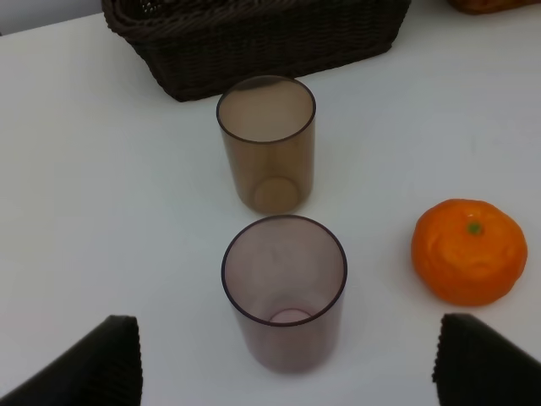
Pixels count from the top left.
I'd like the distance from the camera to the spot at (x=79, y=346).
0.102 m.
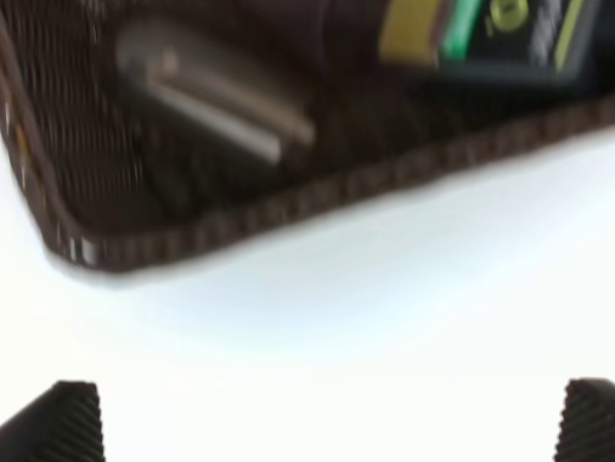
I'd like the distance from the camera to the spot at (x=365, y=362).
0.379 m.
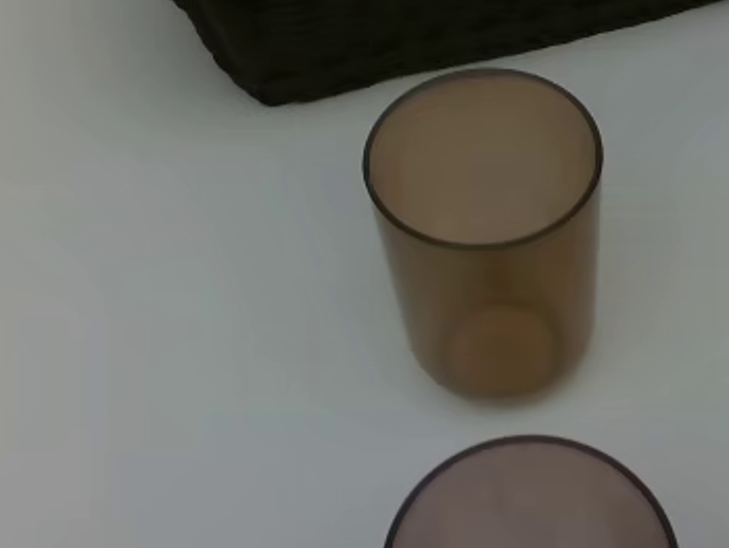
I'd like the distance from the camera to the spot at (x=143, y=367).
0.450 m.
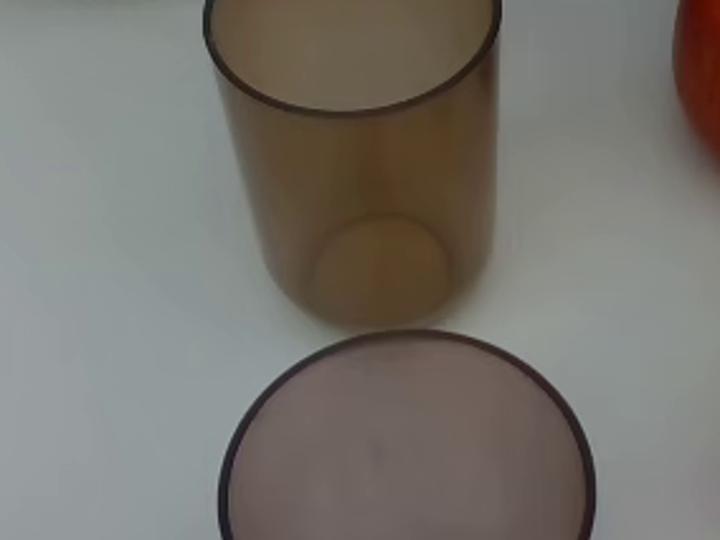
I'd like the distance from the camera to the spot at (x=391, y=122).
0.340 m.
